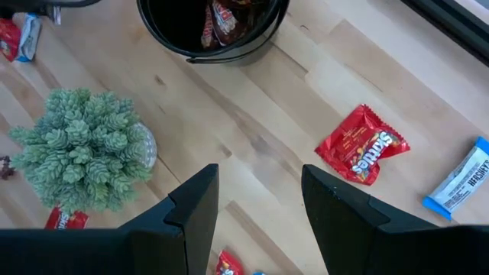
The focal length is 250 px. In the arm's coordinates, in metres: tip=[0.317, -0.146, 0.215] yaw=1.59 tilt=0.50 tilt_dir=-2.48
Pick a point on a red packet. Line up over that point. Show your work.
Red packet: pixel (364, 141)
Going straight down, the gripper lands at: (304, 156)
Offset right in the picture ≈ 0.067 m
Offset up in the picture ≈ 0.019 m
Picture right, in the arm's axes = (cos(yaw), sin(yaw)) = (cos(1.59), sin(1.59)) = (-0.019, 1.000)
Picture up, in the arm's axes = (-sin(yaw), cos(yaw)) = (-1.000, -0.019)
Move = offset right × picture right + offset up × picture up = 0.067 × (-0.019, 1.000) + 0.019 × (-1.000, -0.019) = (-0.020, 0.067) m
Target = tip + move = (0.317, -0.146) + (-0.020, 0.067) = (0.297, -0.079) m
Length of the move = √((-0.020)² + 0.067²) = 0.070 m
Lined up already (within 0.02 m)? 0.070 ≥ 0.02, so no
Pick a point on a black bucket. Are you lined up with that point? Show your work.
Black bucket: pixel (173, 17)
Going straight down, the gripper lands at: (304, 156)
Offset right in the picture ≈ -0.140 m
Offset up in the picture ≈ 0.160 m
Picture right, in the arm's axes = (cos(yaw), sin(yaw)) = (cos(1.59), sin(1.59)) = (-0.019, 1.000)
Picture up, in the arm's axes = (-sin(yaw), cos(yaw)) = (-1.000, -0.019)
Move = offset right × picture right + offset up × picture up = -0.140 × (-0.019, 1.000) + 0.160 × (-1.000, -0.019) = (-0.157, -0.143) m
Target = tip + move = (0.317, -0.146) + (-0.157, -0.143) = (0.160, -0.289) m
Length of the move = √((-0.157)² + (-0.143)²) = 0.212 m
Lined up (within 0.02 m)? 0.212 ≥ 0.02, so no
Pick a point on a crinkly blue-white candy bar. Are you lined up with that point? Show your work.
Crinkly blue-white candy bar: pixel (467, 176)
Going straight down, the gripper lands at: (304, 156)
Offset right in the picture ≈ 0.168 m
Offset up in the picture ≈ -0.018 m
Picture right, in the arm's axes = (cos(yaw), sin(yaw)) = (cos(1.59), sin(1.59)) = (-0.019, 1.000)
Picture up, in the arm's axes = (-sin(yaw), cos(yaw)) = (-1.000, -0.019)
Move = offset right × picture right + offset up × picture up = 0.168 × (-0.019, 1.000) + (-0.018) × (-1.000, -0.019) = (0.015, 0.168) m
Target = tip + move = (0.317, -0.146) + (0.015, 0.168) = (0.332, 0.022) m
Length of the move = √(0.015² + 0.168²) = 0.169 m
Lined up (within 0.02 m)? 0.169 ≥ 0.02, so no
